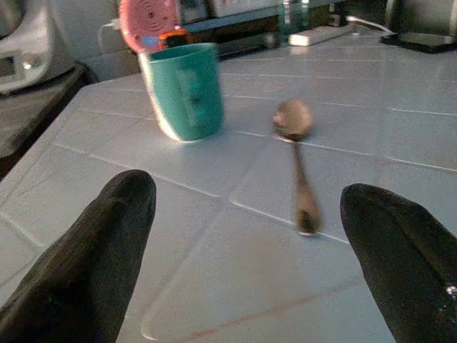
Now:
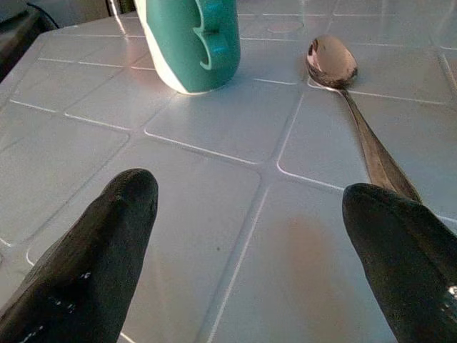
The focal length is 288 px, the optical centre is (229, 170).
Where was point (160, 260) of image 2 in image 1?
hidden
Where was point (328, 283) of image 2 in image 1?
[239, 276]
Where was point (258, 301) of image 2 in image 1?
[191, 285]
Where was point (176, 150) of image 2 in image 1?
[163, 184]
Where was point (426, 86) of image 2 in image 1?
[361, 140]
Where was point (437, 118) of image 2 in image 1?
[358, 166]
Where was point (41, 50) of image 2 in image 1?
[81, 101]
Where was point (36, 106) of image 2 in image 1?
[71, 148]
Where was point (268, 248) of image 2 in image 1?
[207, 253]
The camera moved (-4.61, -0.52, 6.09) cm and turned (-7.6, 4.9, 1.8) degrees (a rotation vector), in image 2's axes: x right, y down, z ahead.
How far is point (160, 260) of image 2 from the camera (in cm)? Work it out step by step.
In image 1: hidden, so can't triangulate
Depth by eye ~ 13.1 cm
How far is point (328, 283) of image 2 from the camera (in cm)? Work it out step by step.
In image 1: (239, 276)
Lens distortion: small
Without the rotation = (239, 276) rotated by (7.6, -4.9, -1.8) degrees = (217, 234)
Disparity in x = 217 - 328 = -111 px
Pixels from centre = 217 - 229 = -12 px
Depth = (focal length * move right - pixels from centre * move ahead) / disparity = (288 * (-4.61) - (-12) * 6.09) / (-111) = (-1327.68 - (-73.08)) / (-111) = -1254.6 / (-111) = 11.3 cm
